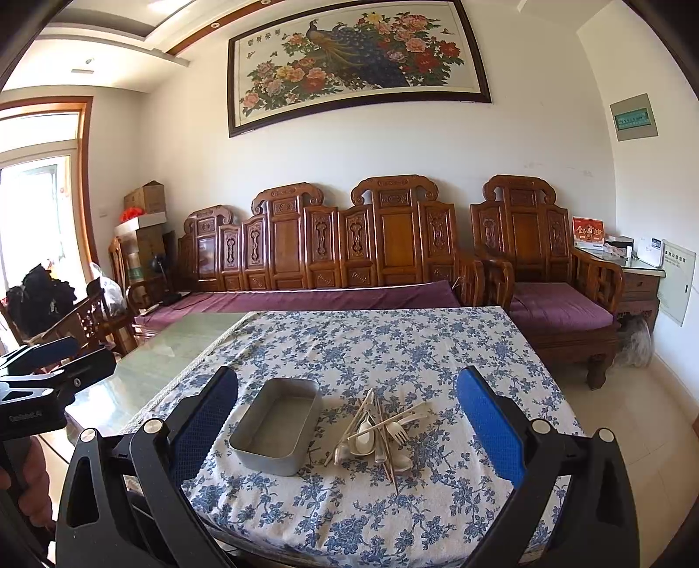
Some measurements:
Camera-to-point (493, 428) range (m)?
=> 0.08 metres.
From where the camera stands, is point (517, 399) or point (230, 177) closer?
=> Point (517, 399).
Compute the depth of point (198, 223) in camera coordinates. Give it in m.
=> 1.87 metres.
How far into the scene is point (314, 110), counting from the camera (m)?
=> 1.45 metres.
